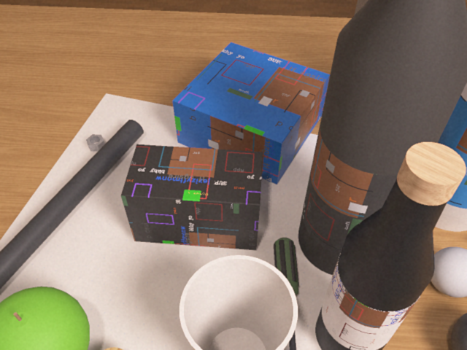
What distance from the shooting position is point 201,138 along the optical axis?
0.538 metres

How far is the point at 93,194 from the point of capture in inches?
20.30

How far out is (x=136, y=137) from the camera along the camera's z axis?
55.5 cm

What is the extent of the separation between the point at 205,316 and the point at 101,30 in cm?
53.6

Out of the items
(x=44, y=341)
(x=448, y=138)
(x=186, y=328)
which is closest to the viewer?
(x=186, y=328)

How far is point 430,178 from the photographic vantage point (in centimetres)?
23.0

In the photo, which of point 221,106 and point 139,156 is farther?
point 221,106

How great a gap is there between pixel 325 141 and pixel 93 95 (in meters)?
0.393

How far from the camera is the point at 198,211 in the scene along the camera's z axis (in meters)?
0.424

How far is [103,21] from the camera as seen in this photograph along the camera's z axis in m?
0.751

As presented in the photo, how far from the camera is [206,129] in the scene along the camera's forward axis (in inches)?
20.52

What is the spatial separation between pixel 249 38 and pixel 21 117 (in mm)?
355

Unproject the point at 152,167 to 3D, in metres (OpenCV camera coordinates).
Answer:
(-0.078, -0.007, 0.437)

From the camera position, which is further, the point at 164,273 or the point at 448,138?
the point at 164,273

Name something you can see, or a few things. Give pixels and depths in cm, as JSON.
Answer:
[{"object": "box", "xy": [194, 196], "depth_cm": 41.4}]

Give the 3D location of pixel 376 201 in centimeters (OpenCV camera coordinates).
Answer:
(11.1, 2.1, 35.6)

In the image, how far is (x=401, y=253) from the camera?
27.2cm

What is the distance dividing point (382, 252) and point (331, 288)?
3.15 inches
